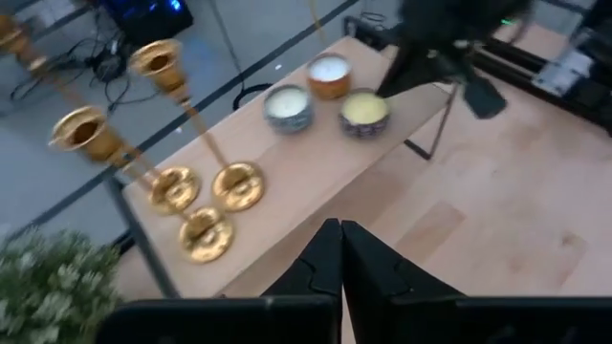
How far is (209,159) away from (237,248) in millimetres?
131

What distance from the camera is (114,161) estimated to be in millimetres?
205

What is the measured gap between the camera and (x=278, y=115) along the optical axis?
0.39 m

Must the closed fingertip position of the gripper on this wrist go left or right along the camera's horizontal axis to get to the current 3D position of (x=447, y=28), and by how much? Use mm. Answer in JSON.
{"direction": "right", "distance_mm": 96}

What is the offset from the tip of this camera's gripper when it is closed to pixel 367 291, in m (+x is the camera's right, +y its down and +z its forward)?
(0.004, 0.008, -0.037)

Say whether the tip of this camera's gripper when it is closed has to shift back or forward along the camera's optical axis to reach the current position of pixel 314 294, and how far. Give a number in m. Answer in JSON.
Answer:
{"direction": "back", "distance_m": 0.051}

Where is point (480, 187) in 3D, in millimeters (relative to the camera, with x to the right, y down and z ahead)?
(273, 20, 489)

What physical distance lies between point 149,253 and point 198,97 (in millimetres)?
1755

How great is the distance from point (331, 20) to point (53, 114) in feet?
6.42

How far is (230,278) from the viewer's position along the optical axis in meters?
0.32

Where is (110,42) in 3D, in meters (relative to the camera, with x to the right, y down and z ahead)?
(-1.384, -0.928, 2.141)

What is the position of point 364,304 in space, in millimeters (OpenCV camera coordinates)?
(14, 32, 76)

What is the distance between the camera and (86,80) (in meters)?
2.14

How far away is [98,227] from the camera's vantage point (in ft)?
5.03

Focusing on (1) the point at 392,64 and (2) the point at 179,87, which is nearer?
(2) the point at 179,87

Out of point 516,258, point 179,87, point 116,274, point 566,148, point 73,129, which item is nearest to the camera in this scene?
point 73,129

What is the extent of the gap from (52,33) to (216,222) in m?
3.09

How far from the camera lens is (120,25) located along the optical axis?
203.0cm

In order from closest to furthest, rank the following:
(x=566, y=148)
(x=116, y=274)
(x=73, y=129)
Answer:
(x=73, y=129) → (x=116, y=274) → (x=566, y=148)

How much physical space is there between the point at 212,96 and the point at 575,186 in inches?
70.79

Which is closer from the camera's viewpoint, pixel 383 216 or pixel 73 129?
pixel 73 129

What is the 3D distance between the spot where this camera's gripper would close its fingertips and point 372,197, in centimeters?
41.0

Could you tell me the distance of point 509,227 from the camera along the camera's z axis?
1.485 feet

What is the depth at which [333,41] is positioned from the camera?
6.513 ft

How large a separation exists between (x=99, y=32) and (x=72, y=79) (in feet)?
1.30

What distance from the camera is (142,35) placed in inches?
83.60

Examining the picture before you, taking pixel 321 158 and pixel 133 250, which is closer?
pixel 321 158
